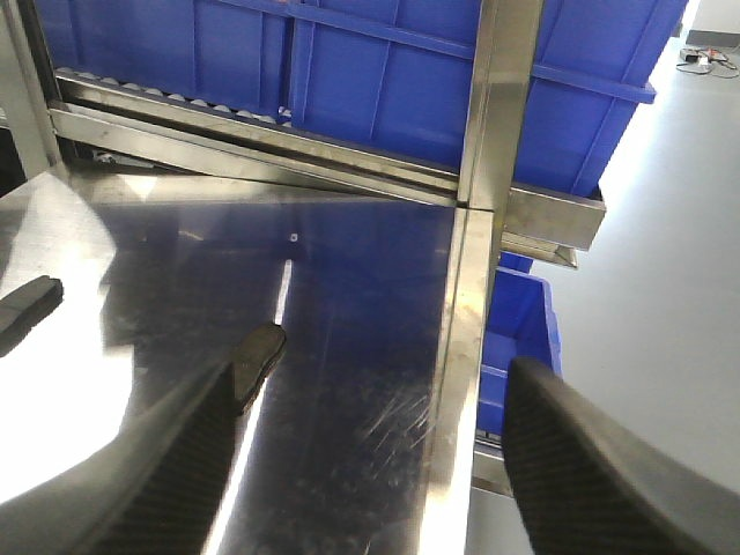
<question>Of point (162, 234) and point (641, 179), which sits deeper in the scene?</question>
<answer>point (641, 179)</answer>
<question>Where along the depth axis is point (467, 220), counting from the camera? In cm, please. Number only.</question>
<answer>71</answer>
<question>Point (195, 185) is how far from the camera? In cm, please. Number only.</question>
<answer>76</answer>
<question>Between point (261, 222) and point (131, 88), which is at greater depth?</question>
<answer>point (131, 88)</answer>
